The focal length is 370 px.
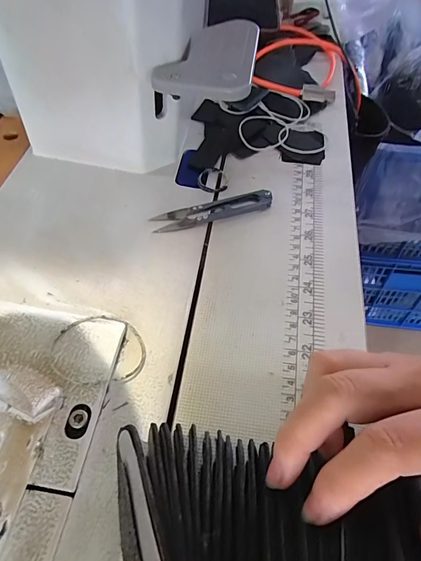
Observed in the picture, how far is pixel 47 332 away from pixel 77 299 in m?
0.034

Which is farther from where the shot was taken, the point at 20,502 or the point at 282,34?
the point at 282,34

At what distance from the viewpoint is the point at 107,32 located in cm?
23.7

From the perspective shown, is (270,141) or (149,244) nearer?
(149,244)

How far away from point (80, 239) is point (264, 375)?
17.4 cm

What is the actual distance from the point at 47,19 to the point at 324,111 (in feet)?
0.884

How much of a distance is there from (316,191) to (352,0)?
1.317 feet

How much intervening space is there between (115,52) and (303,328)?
0.226 metres

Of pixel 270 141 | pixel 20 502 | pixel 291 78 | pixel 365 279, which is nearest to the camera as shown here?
pixel 20 502

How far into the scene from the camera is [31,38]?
0.809ft

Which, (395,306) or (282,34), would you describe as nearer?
(282,34)

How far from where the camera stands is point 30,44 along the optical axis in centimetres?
25.0

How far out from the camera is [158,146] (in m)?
0.318

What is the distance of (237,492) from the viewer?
15.5cm

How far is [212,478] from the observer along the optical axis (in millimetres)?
160

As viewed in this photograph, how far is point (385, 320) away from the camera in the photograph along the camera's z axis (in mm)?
1027

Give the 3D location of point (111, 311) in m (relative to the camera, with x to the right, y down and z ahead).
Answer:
(-0.068, 0.021, 0.253)

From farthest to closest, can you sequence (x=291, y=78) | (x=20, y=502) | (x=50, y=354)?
(x=291, y=78)
(x=50, y=354)
(x=20, y=502)

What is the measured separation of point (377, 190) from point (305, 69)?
1.073ft

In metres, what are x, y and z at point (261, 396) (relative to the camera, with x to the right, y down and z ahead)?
(0.031, 0.071, 0.225)

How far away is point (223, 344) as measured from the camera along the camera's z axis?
0.804ft

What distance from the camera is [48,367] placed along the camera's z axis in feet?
0.715

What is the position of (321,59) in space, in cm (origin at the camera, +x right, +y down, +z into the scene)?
(13.5, -26.8, 44.3)
